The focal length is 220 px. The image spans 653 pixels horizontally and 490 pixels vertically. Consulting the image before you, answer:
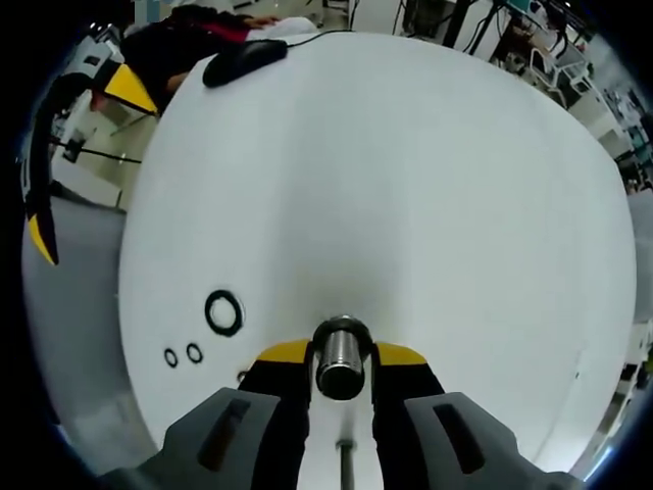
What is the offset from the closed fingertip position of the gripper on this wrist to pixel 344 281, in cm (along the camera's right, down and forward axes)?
(0.2, -4.1, 1.7)

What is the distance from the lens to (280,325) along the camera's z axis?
13.9 cm

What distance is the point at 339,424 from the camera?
0.411 ft

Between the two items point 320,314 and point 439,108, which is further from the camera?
point 439,108

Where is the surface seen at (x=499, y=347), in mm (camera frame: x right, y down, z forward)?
(137, 81, 127)

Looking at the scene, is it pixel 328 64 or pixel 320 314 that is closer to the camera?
pixel 320 314

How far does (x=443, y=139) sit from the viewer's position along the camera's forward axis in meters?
0.156

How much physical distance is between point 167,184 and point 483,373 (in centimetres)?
33.6

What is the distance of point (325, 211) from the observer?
0.491 ft

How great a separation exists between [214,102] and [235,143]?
0.087 metres

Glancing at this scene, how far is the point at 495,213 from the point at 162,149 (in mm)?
348

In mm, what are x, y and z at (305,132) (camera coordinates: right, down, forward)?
(-24, -98, 161)

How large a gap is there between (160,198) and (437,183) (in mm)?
255

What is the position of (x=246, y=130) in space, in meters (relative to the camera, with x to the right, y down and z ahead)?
(-0.081, -0.110, 0.165)

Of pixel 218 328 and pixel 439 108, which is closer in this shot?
pixel 218 328

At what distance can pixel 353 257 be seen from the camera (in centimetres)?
14.4

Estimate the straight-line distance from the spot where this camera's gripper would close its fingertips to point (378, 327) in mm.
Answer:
29

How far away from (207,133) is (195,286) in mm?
150

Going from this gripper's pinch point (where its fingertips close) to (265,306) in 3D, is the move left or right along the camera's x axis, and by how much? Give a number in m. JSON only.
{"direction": "left", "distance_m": 0.052}

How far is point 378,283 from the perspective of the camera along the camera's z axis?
0.463ft

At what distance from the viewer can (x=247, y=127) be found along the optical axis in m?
0.166

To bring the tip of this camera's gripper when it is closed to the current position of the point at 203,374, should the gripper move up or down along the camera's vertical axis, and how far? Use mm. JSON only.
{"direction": "down", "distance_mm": 42}

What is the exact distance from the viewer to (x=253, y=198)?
154 mm

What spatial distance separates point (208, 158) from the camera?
16.3 centimetres

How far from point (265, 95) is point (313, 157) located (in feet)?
0.337
